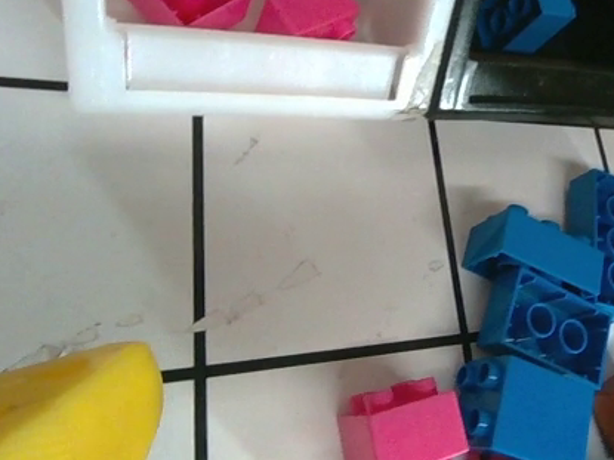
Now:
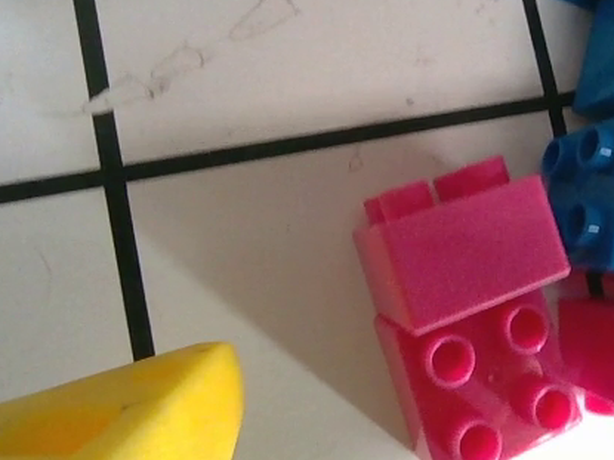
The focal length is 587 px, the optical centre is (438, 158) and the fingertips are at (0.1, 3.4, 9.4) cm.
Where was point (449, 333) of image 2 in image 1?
out of view
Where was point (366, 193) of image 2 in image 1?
[347, 392]
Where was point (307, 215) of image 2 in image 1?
[311, 404]
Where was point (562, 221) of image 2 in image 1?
[466, 418]
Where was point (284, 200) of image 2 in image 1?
[298, 394]
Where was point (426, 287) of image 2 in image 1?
[386, 455]
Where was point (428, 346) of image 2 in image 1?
out of view
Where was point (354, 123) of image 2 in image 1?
[345, 346]
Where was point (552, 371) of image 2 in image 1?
out of view
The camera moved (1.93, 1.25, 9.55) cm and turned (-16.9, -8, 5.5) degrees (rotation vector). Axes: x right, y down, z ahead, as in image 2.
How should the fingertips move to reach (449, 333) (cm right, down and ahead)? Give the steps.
Same point in image 1: out of view, so can't triangulate
Depth by eye ≈ 10.8 cm
Right of the camera = (x - centre x) × depth / focal length = (449 - 438) × 10.8 / 587 = 0.2 cm
Down from the camera = (y - centre y) × depth / focal length = (333 - 158) × 10.8 / 587 = 3.2 cm
Offset = (right, down, depth) - fingertips = (0.2, 3.2, 10.8) - (0.1, 3.4, 9.4) = (0.1, -0.2, 1.4) cm
If I closed now, would that point be between the fingertips? maybe
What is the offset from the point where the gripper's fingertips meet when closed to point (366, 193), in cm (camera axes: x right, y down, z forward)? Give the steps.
Same point in image 1: (347, 392)
Lens distortion: small
Corrected for the turn = (347, 392) rotated by (16.9, 8, -5.5) degrees = (447, 210)
Disparity in x = 447 - 366 = 81 px
Pixels from centre = 447 - 438 = 9 px
Depth = (focal length × move right - pixels from centre × move ahead) / disparity = (587 × 1.93 - 9 × 9.55) / 81 = (1132.91 - 85.95) / 81 = 1046.96 / 81 = 12.9 cm
Right of the camera = (x - centre x) × depth / focal length = (366 - 438) × 12.9 / 587 = -1.6 cm
Down from the camera = (y - centre y) × depth / focal length = (193 - 158) × 12.9 / 587 = 0.8 cm
Offset = (right, down, depth) - fingertips = (-1.6, 0.8, 12.9) - (0.1, 3.4, 9.4) = (-1.7, -2.6, 3.5) cm
If I closed now, would that point be between the fingertips? no
